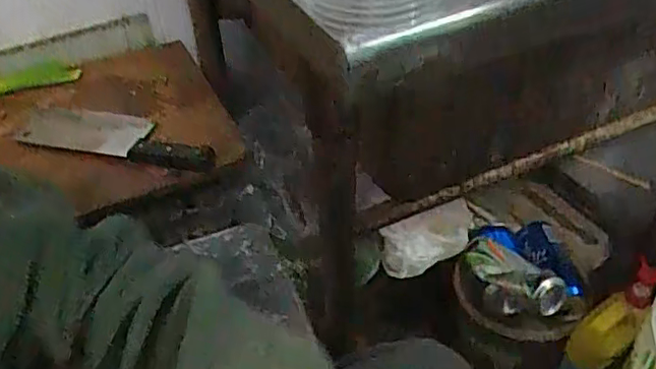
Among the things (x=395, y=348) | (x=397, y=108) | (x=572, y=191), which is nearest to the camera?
(x=395, y=348)

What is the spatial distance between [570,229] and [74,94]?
85.9 cm

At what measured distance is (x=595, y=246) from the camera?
3.477 ft

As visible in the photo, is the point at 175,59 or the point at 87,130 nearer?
the point at 87,130

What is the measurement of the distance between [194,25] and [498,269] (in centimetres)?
58.5

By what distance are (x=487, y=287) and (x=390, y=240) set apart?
162mm

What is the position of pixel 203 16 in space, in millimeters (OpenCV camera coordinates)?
(-179, -242, 844)

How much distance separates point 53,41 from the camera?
0.89m

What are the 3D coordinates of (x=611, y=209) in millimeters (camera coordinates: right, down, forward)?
(486, 44, 1009)

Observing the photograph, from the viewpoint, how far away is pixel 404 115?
674 millimetres

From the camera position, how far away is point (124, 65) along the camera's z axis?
87.5 cm

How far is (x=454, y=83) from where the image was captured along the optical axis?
535 millimetres

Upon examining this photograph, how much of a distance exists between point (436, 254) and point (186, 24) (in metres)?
0.53

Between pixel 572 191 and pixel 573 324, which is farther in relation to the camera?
pixel 572 191

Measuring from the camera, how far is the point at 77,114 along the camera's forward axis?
2.690 ft

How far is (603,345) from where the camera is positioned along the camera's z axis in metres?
0.85

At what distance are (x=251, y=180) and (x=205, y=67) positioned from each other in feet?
0.65

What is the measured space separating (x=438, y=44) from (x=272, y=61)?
40.3 centimetres

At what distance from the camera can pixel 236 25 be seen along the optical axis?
79.0 centimetres

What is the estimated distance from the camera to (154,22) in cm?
93.9

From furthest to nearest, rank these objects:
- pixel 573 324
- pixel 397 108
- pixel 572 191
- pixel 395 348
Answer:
pixel 572 191
pixel 573 324
pixel 397 108
pixel 395 348

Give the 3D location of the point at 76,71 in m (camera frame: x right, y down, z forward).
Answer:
(-0.376, -0.169, 0.878)

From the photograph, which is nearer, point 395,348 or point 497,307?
point 395,348
